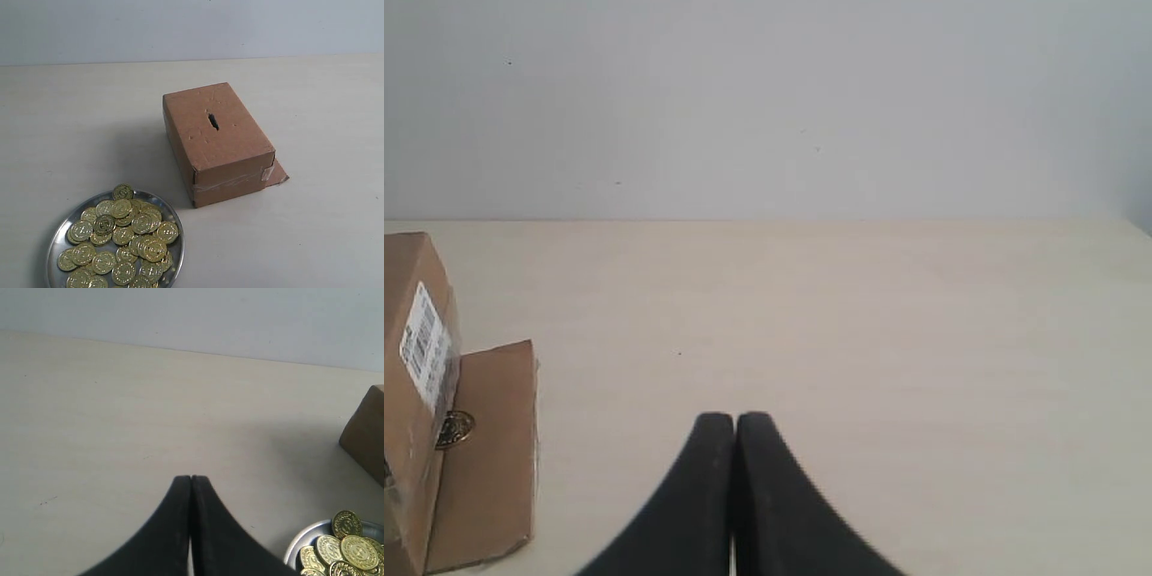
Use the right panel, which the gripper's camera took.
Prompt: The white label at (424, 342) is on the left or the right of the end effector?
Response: left

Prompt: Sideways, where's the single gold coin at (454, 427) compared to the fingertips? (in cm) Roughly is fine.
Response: left 17 cm

